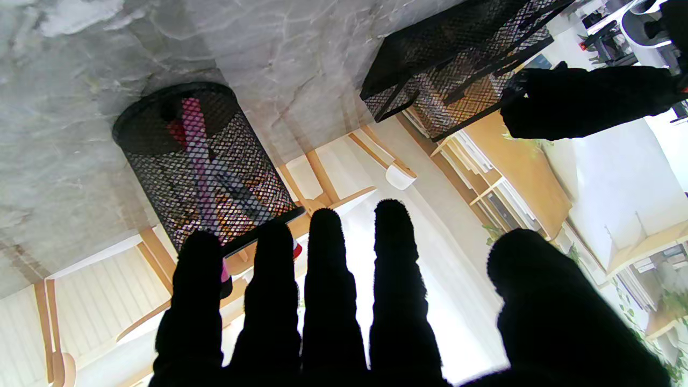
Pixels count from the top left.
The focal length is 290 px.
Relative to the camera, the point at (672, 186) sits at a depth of 737mm.
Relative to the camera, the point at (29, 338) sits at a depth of 357mm.
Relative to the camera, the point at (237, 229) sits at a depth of 163mm.
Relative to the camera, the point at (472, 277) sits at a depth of 465mm.
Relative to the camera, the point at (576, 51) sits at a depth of 760mm.
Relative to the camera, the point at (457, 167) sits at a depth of 543mm.
